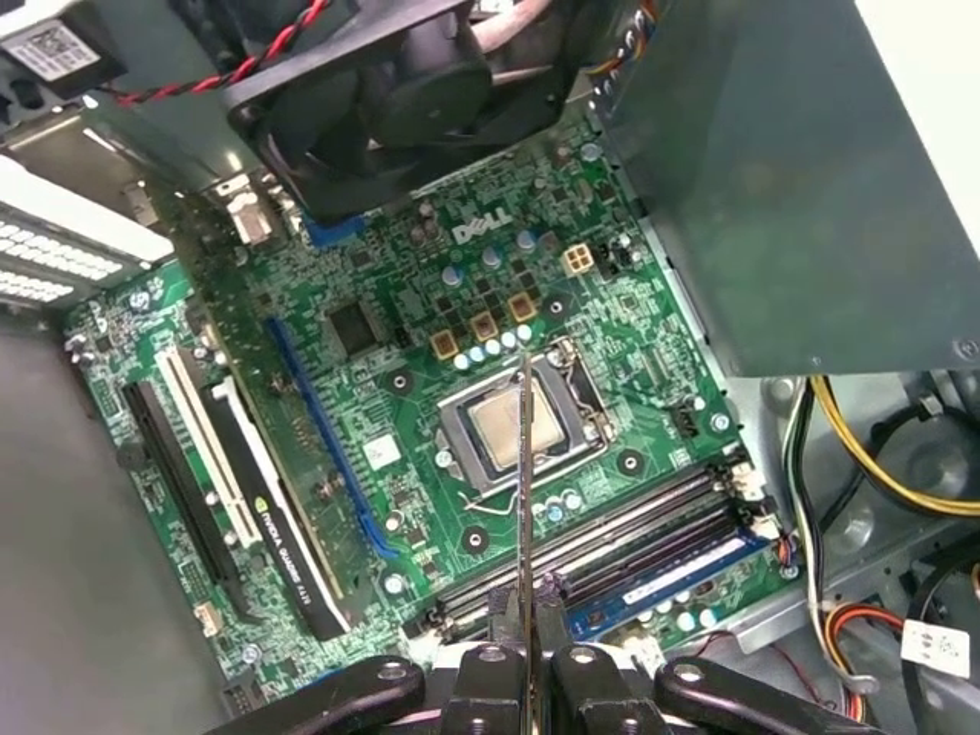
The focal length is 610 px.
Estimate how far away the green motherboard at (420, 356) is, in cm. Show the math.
Real size ≈ 24.4 cm
Edge pixels: (137, 486), (652, 250)
Size in pixels = √((652 − 137)² + (486 − 250)²) = 566 px
Distance from the camera = focal length × real size / size in pixels = 610 × 24.4 / 566 = 26.3 cm
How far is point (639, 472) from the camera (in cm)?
26.6
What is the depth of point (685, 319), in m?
0.274
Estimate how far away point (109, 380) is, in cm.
25.6
